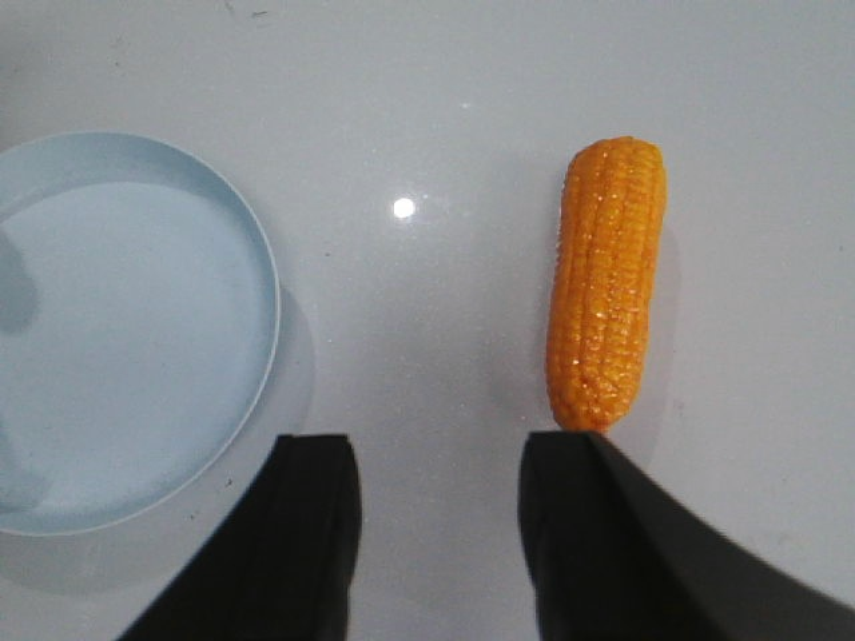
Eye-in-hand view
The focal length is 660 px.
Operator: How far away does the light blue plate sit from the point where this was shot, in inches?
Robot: 13.4
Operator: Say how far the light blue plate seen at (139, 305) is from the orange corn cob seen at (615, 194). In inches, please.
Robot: 9.4
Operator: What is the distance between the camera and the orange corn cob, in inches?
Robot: 10.8
